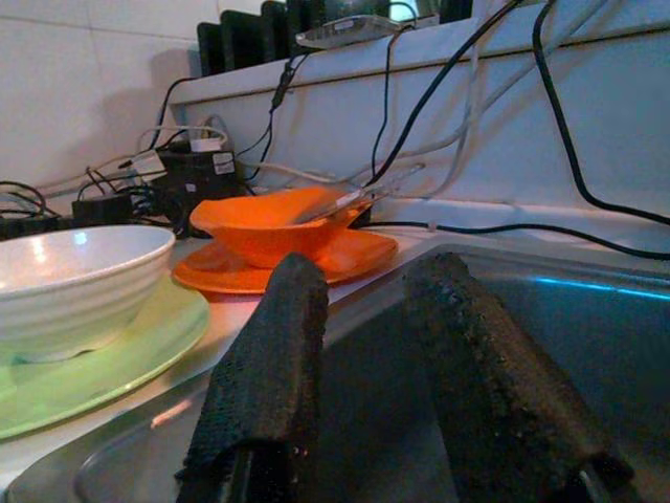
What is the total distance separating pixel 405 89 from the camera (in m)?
0.504

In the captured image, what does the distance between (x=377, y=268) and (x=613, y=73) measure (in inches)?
10.97

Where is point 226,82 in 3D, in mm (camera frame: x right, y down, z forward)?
(-186, -285, 710)

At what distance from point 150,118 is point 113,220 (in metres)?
0.356

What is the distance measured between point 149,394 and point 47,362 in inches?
3.57

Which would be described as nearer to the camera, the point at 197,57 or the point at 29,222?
the point at 29,222

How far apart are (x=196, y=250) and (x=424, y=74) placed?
0.335m

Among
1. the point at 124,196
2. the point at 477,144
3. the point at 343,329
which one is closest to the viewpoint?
the point at 343,329

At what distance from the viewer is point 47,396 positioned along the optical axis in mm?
243

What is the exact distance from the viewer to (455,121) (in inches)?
18.75

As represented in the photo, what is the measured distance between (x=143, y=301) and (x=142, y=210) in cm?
38.7

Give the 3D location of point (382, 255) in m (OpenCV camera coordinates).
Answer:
(0.047, 0.006, 0.415)

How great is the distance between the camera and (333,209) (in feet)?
1.520

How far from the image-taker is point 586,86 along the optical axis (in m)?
0.388

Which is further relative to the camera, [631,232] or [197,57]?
[197,57]

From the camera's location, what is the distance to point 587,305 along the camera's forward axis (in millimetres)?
353

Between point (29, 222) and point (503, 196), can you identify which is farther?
point (29, 222)

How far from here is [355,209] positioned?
16.03 inches

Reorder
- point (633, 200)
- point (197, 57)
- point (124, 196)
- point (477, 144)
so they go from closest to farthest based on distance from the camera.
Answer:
1. point (633, 200)
2. point (477, 144)
3. point (124, 196)
4. point (197, 57)

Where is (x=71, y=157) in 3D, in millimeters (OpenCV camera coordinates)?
(-464, -161, 729)

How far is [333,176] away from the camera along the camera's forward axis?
0.613m

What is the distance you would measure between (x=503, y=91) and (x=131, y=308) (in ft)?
1.207

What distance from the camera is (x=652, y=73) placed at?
0.357 meters
